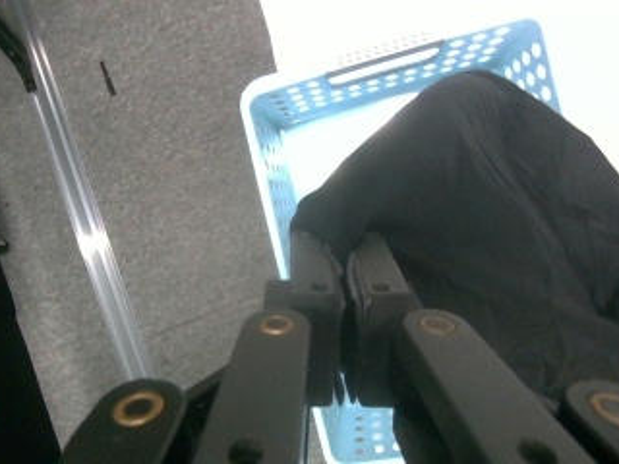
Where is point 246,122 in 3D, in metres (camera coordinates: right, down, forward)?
(-0.044, -0.077, 0.293)

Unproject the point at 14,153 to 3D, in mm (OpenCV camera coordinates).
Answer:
(-795, -212, 1083)

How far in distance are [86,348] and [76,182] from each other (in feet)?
1.462

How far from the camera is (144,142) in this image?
106.6 cm

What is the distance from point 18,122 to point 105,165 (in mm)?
268

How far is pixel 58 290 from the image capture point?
1092mm

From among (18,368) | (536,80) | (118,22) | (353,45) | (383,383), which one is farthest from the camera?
(118,22)

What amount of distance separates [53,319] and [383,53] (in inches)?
45.78

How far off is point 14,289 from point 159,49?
75.9 cm

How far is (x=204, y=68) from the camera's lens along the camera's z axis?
1.047m

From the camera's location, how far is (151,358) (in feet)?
3.598

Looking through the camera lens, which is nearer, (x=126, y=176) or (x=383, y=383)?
(x=383, y=383)

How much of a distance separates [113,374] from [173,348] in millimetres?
178

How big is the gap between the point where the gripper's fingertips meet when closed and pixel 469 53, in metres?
0.262

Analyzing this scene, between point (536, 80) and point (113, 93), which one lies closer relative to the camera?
point (536, 80)

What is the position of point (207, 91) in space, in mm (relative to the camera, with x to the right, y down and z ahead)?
(-258, -356, 1048)

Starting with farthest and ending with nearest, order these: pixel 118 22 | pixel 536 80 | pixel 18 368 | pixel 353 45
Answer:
1. pixel 118 22
2. pixel 18 368
3. pixel 353 45
4. pixel 536 80

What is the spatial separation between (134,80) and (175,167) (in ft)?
0.826

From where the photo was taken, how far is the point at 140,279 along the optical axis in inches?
42.72

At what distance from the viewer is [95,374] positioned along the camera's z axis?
3.596ft

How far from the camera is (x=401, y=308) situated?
0.081 m

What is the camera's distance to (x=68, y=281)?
1.088 meters

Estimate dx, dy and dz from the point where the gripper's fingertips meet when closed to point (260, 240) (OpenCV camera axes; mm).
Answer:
(-131, 15, 944)

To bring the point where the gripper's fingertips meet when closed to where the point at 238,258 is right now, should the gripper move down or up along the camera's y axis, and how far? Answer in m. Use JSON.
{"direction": "down", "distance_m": 0.060}

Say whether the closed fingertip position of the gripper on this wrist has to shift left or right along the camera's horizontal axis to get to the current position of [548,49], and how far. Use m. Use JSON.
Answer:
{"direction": "right", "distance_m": 0.146}

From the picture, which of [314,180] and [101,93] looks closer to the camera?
[314,180]

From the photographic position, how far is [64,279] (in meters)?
1.089
